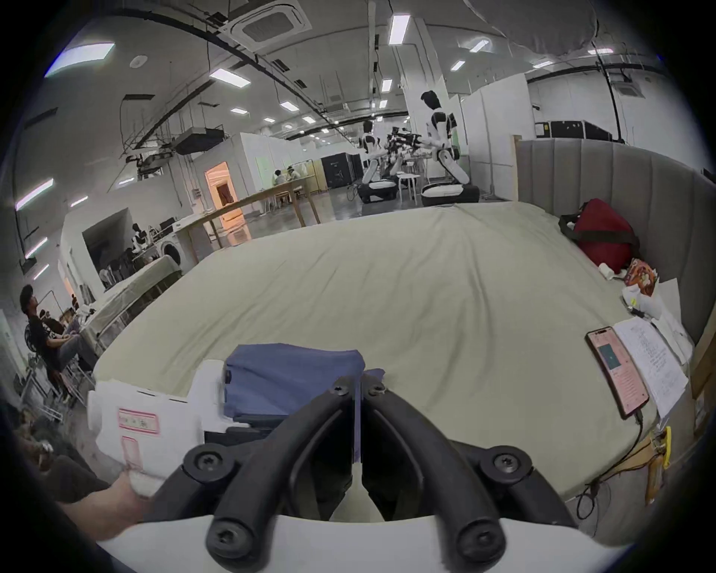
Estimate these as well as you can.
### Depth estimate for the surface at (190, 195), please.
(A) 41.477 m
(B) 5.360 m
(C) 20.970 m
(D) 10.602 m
B

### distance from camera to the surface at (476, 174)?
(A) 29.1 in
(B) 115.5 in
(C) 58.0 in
B

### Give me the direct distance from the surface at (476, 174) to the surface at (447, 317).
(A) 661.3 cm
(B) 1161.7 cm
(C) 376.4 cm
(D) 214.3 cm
C

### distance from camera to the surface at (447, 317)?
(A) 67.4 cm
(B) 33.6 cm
B

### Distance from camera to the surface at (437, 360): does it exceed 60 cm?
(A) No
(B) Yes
A

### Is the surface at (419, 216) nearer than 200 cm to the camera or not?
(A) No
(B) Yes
B

